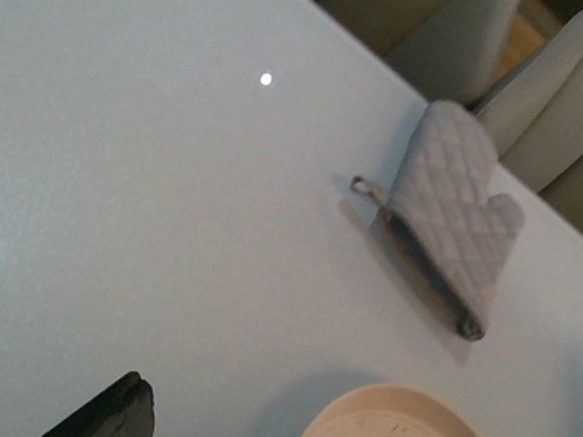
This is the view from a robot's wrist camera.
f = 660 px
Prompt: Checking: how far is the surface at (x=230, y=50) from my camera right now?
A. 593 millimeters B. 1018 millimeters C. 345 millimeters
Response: A

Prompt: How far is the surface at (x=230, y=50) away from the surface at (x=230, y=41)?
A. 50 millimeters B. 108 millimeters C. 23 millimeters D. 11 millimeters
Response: D

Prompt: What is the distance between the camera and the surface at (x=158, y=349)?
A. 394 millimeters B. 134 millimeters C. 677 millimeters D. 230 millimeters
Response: A

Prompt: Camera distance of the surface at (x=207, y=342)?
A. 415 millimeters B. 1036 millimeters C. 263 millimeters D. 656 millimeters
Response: A

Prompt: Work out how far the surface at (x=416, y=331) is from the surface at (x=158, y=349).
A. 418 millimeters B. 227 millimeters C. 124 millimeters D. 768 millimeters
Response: B

